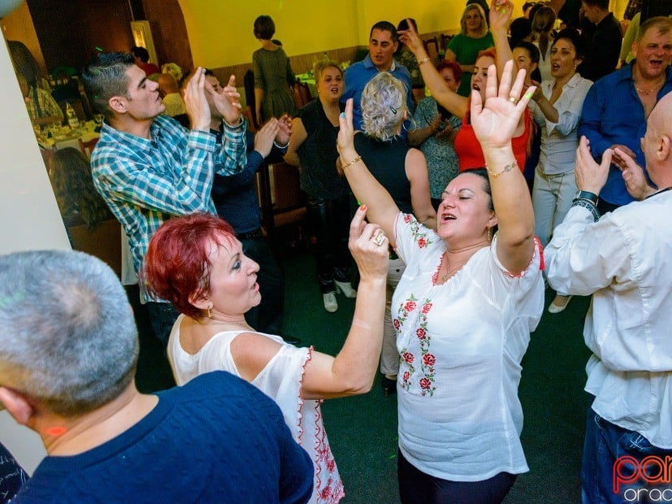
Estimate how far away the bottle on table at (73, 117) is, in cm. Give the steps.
Edges: (66, 103), (77, 128)
True size ≈ 24.8 cm
Apparent size = √((77 − 66)² + (128 − 103)²) = 27 px
Focal length ≈ 520 px
Distance from the camera = focal length × true size / apparent size = 520 × 24.8 / 27 = 477.6 cm
